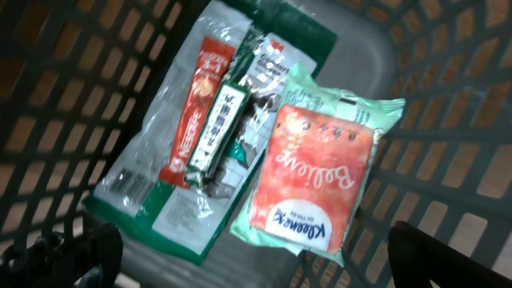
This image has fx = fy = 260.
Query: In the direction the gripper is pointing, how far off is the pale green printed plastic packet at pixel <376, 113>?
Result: 89 mm
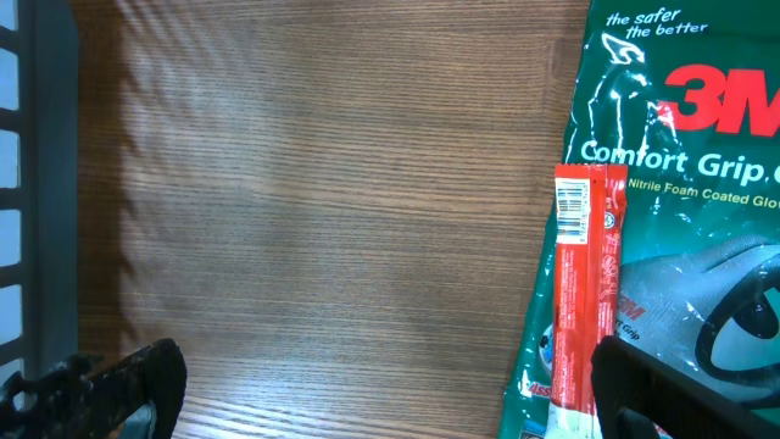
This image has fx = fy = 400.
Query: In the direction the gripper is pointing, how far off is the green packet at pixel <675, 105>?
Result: 116 mm
